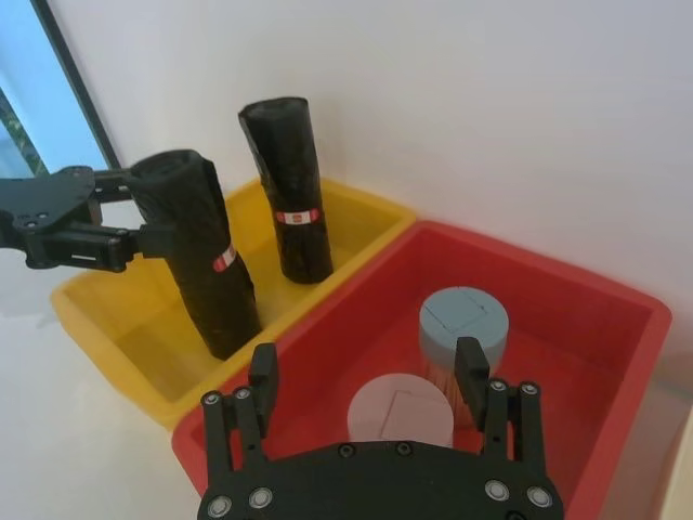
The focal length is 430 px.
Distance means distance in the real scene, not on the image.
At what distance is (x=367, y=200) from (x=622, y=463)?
25.6 cm

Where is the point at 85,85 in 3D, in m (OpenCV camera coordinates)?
(-0.424, -0.282, 0.678)

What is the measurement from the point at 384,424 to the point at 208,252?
16.0 cm

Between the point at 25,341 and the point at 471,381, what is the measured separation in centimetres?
38.9

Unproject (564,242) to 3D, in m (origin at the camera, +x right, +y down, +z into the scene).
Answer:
(0.149, -0.012, 0.292)

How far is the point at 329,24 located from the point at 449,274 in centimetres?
21.2

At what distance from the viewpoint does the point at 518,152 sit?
28.5 centimetres

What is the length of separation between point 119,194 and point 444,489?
0.26m

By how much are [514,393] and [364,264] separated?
169 millimetres

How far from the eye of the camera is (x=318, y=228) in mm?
360

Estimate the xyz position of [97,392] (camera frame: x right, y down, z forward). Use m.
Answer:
(-0.189, 0.100, 0.318)

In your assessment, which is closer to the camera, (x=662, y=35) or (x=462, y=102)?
(x=662, y=35)

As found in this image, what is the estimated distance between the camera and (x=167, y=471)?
0.27 metres

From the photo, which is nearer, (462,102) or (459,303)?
(459,303)

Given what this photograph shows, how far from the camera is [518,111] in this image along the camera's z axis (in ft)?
0.89

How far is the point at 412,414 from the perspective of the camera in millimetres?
194

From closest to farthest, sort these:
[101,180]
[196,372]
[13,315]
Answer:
[101,180], [196,372], [13,315]

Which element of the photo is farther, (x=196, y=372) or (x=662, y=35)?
(x=196, y=372)

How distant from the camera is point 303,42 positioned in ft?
1.13

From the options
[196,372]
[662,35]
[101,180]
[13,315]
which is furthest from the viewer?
[13,315]

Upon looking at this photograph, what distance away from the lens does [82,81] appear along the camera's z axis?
67.6 centimetres

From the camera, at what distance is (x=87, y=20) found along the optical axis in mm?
556

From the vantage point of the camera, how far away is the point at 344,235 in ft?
1.34
